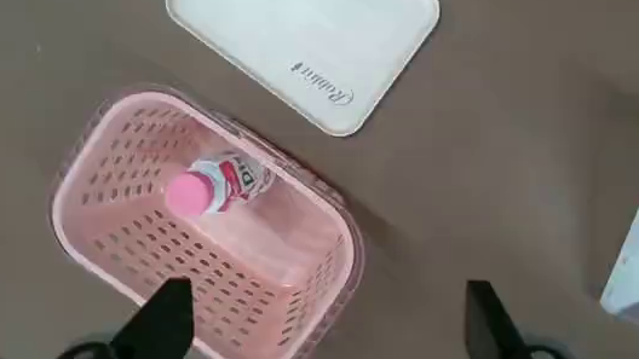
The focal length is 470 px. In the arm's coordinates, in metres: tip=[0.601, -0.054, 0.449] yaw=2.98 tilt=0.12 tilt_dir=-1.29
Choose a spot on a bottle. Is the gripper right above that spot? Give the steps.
Bottle: at (226, 179)
Going straight down, the gripper lands at: (374, 167)
Error right in the image ≈ -0.137 m
Error up in the image ≈ 0.003 m
Image right, in the arm's axes = (cos(yaw), sin(yaw)) = (cos(2.98), sin(2.98)) = (-0.987, 0.161)
Image up, in the arm's axes = (-sin(yaw), cos(yaw)) = (-0.161, -0.987)
Move = error right × image right + error up × image up = -0.137 × (-0.987, 0.161) + 0.003 × (-0.161, -0.987) = (0.135, -0.025) m
Target = tip + move = (0.601, -0.054) + (0.135, -0.025) = (0.736, -0.079) m
Distance to move = √(0.135² + (-0.025)²) = 0.137 m
Lined up (within 0.02 m)? 0.137 ≥ 0.02, so no
